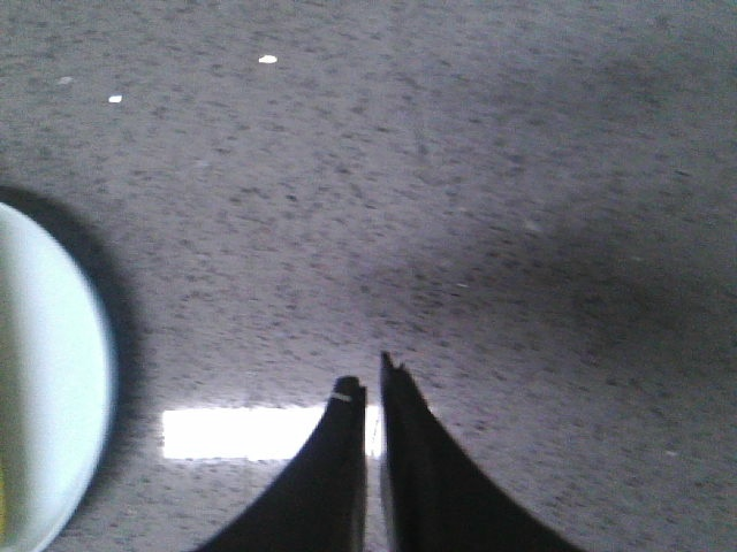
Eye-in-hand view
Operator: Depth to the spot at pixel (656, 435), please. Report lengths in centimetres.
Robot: Roughly 23.3 centimetres.
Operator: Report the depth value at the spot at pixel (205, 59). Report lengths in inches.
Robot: Depth: 10.7 inches.
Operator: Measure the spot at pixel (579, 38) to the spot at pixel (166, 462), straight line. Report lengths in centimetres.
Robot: ~26.4 centimetres
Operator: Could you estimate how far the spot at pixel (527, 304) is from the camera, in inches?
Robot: The depth is 9.6 inches.
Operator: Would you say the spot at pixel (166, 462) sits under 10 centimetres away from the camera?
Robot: no
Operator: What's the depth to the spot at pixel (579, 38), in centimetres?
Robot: That's 24.7 centimetres.
